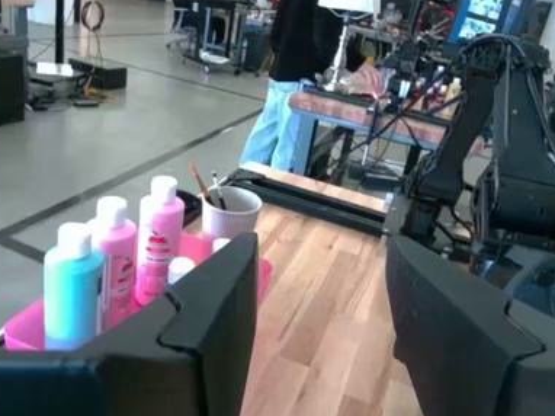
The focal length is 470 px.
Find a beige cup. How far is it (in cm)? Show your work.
Position in the image: (230, 221)
Endpoints: (202, 213), (257, 213)
Apparent span = 257 - 202 = 55 px
Actual span ~ 7.4 cm
Depth = focal length * actual span / apparent span = 470 * 7.4 / 55 = 63.2 cm
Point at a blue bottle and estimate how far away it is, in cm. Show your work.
Position in the image: (71, 259)
Endpoints: (44, 286), (100, 286)
Apparent span = 100 - 44 = 56 px
Actual span ~ 4.7 cm
Depth = focal length * actual span / apparent span = 470 * 4.7 / 56 = 39.4 cm
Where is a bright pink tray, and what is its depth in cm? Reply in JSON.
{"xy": [23, 330], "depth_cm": 43.1}
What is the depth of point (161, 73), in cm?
552.7
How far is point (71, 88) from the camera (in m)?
4.325
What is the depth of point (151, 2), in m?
5.928
